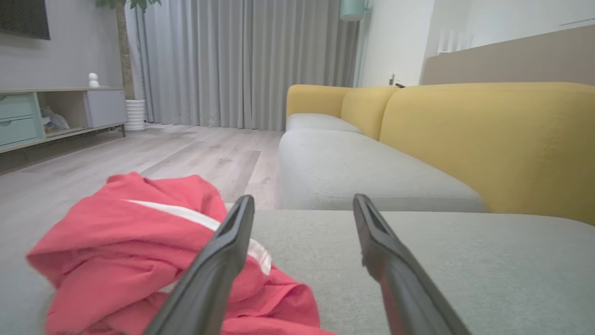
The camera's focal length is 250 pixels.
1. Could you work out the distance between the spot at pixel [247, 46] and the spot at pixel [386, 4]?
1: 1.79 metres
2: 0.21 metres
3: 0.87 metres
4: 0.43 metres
1
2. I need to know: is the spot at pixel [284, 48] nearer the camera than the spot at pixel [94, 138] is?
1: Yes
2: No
2
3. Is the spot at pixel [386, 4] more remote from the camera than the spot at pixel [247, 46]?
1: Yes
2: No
2
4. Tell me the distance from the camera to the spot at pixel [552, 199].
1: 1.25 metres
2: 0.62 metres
2
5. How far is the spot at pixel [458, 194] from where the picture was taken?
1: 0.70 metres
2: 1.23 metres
1
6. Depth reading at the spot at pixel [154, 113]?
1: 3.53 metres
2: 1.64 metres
1
